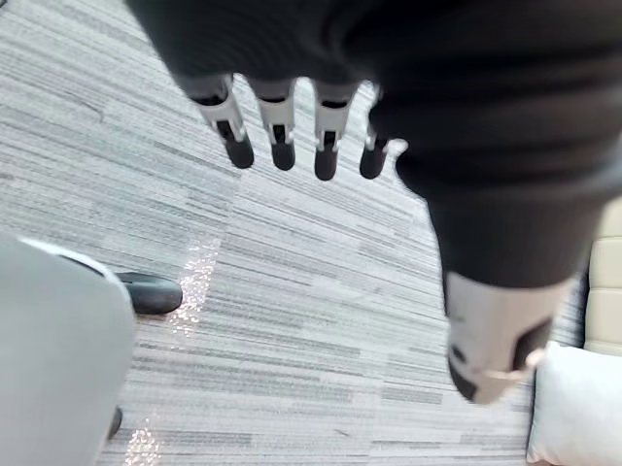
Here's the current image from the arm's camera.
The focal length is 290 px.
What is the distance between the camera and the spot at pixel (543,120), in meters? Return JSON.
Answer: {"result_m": 0.074}
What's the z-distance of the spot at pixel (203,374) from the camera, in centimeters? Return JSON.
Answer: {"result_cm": 56.6}
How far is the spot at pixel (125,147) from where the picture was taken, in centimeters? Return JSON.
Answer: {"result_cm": 54.9}
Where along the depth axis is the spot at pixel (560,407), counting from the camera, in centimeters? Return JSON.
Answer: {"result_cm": 93.3}
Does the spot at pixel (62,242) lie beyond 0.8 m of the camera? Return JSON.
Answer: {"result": false}
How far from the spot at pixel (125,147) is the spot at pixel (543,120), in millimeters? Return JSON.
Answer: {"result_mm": 650}
